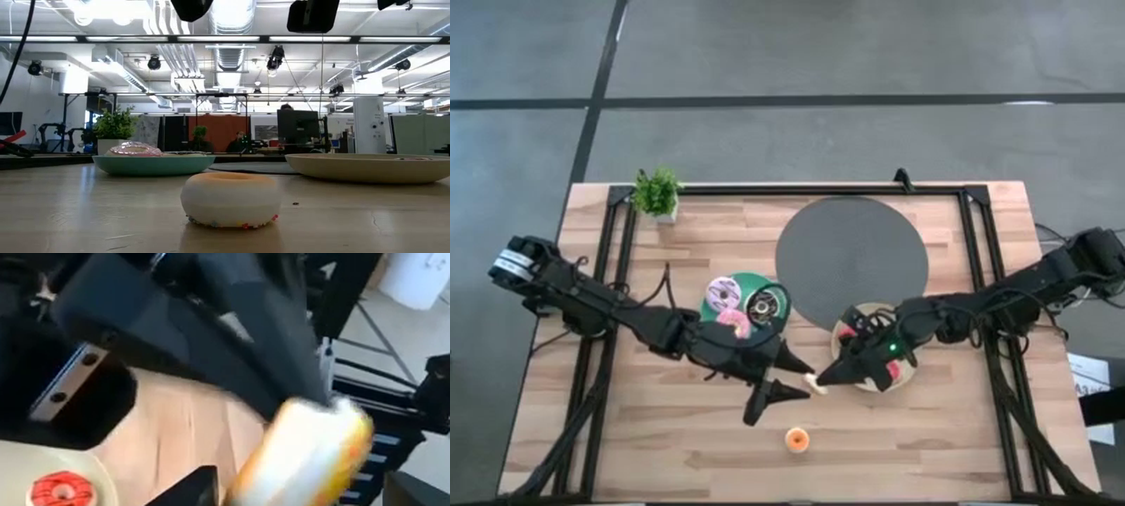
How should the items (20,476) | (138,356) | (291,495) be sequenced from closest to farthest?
(291,495) → (138,356) → (20,476)

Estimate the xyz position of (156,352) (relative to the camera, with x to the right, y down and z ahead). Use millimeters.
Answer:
(-19, -8, 129)

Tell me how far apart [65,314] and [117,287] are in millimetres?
17

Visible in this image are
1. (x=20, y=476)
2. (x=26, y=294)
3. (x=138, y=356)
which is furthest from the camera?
(x=26, y=294)

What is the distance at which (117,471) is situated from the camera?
42.5 centimetres

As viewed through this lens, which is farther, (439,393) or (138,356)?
(439,393)

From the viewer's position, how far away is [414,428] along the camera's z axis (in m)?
0.637

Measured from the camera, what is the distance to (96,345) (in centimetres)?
13.9

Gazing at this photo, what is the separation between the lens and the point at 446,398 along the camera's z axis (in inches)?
24.46

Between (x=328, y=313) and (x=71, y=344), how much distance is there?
1.377ft

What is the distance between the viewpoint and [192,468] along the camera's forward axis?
45.9 cm

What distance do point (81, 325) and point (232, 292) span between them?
49 mm

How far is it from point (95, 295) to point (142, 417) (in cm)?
38.7

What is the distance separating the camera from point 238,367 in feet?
0.382

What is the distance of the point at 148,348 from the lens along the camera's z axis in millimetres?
129

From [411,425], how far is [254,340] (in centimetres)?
59.7

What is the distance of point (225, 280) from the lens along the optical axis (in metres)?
0.110

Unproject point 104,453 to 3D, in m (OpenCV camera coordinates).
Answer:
(-0.118, 0.074, 0.441)

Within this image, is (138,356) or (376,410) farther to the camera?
(376,410)

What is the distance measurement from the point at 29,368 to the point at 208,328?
67 millimetres

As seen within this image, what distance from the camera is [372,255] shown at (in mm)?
486

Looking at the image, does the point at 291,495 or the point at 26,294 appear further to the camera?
the point at 26,294

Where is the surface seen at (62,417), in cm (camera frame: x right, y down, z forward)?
(-5.9, 1.4, 16.6)
